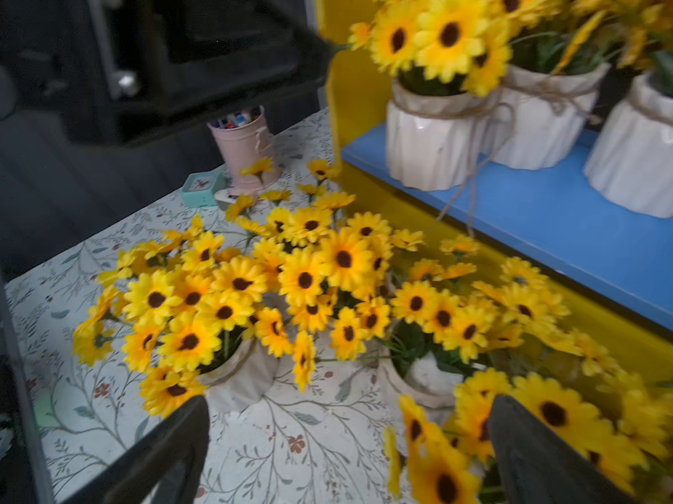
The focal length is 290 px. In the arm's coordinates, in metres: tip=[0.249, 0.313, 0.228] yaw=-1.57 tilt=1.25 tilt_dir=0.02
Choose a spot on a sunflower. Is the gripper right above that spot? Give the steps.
Sunflower: pixel (187, 349)
Where the gripper would land: (370, 503)
Offset right in the picture ≈ -0.118 m
Offset up in the picture ≈ 0.061 m
Picture right, in the arm's axes = (cos(yaw), sin(yaw)) = (cos(-1.57), sin(-1.57)) = (0.001, -1.000)
Picture up, in the arm's axes = (-sin(yaw), cos(yaw)) = (1.000, 0.001)
Move = offset right * picture right + offset up * picture up = -0.118 * (0.001, -1.000) + 0.061 * (1.000, 0.001) = (0.061, 0.118) m
New position = tip + move = (0.249, 0.313) + (0.061, 0.118) = (0.310, 0.431) m
Distance to move = sqrt(0.061^2 + 0.118^2) = 0.133 m
Lined up (within 0.02 m)? 0.133 >= 0.02, so no
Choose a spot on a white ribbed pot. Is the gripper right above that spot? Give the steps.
White ribbed pot: pixel (660, 168)
Where the gripper would land: (370, 503)
Offset right in the picture ≈ 0.229 m
Offset up in the picture ≈ 0.166 m
Picture right, in the arm's axes = (cos(yaw), sin(yaw)) = (cos(-1.57), sin(-1.57)) = (0.001, -1.000)
Picture up, in the arm's axes = (-sin(yaw), cos(yaw)) = (1.000, 0.001)
Move = offset right * picture right + offset up * picture up = 0.229 * (0.001, -1.000) + 0.166 * (1.000, 0.001) = (0.166, -0.229) m
New position = tip + move = (0.249, 0.313) + (0.166, -0.229) = (0.415, 0.084) m
Distance to move = sqrt(0.166^2 + (-0.229)^2) = 0.283 m
Lined up (within 0.02 m)? 0.283 >= 0.02, so no
